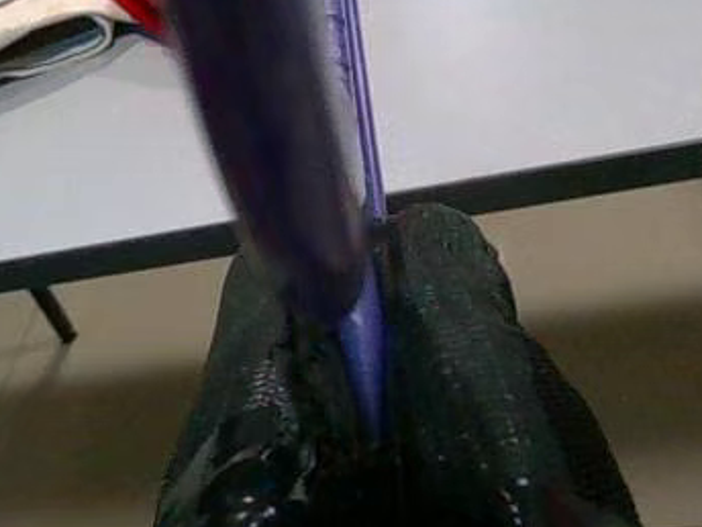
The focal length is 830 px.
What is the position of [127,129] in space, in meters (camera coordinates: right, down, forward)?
(-0.096, -0.057, 0.347)

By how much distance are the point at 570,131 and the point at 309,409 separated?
0.775ft

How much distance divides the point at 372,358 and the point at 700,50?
0.27 metres

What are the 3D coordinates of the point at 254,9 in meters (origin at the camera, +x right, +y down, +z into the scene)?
(-0.007, -0.017, 0.055)

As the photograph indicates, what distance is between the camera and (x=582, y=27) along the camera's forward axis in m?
0.33

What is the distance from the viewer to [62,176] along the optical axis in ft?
1.08

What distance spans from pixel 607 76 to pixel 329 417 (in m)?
0.26

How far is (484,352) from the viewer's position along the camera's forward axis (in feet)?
0.22

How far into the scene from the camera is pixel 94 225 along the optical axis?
0.982ft

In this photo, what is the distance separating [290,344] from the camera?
0.07 meters

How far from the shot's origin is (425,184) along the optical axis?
27.7 cm

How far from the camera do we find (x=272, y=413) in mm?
63

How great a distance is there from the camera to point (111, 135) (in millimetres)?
345

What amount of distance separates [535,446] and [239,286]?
0.03m

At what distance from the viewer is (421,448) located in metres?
0.06

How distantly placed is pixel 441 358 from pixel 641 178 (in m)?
0.22

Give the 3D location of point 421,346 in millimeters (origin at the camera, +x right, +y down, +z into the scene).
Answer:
(6, 7, 68)
